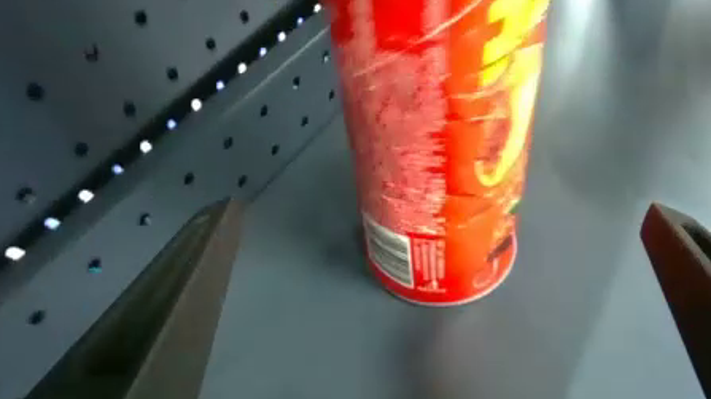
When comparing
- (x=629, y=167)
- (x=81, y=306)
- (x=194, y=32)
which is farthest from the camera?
(x=629, y=167)

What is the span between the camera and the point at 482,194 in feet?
0.494

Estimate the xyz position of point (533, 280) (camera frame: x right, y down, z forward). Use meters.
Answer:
(0.078, 0.035, 0.218)

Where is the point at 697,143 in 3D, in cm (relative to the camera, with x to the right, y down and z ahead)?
(18.3, -3.0, 26.3)

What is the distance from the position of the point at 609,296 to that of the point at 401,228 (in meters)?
0.108

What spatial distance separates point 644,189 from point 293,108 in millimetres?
182

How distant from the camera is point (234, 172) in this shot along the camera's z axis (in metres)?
0.253

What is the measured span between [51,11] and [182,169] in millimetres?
75

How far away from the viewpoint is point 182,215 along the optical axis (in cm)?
23.5

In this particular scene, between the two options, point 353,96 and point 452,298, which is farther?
point 452,298

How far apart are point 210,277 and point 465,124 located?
0.070 meters

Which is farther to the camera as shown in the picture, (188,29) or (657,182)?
(657,182)

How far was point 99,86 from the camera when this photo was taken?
0.647 ft

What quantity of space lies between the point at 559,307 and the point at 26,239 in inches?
7.83

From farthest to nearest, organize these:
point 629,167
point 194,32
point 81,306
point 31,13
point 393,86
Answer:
point 629,167 → point 194,32 → point 81,306 → point 31,13 → point 393,86

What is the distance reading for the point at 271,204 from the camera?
27.0 centimetres

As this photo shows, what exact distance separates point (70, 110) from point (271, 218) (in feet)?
0.329

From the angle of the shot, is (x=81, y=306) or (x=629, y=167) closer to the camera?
(x=81, y=306)

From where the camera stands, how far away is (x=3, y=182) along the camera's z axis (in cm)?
17.7

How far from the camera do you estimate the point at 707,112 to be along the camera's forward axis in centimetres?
28.0

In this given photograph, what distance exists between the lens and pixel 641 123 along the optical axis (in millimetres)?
282

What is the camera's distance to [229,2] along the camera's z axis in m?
0.236

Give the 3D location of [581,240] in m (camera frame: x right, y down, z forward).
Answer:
(0.104, 0.019, 0.230)
